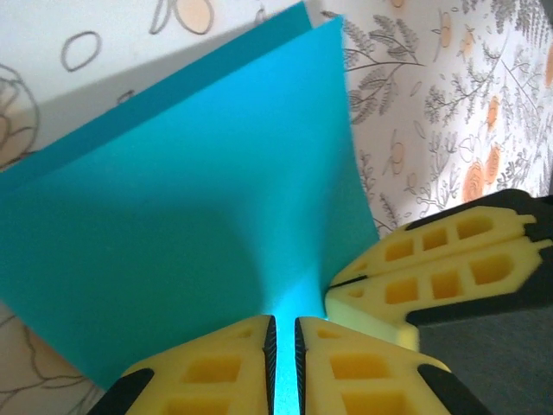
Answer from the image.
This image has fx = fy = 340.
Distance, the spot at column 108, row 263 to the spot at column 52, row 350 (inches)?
0.7 inches.
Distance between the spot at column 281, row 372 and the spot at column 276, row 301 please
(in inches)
1.0 inches.
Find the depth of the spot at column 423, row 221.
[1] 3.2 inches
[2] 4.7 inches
2
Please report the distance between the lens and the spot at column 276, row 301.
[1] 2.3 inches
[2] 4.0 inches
2
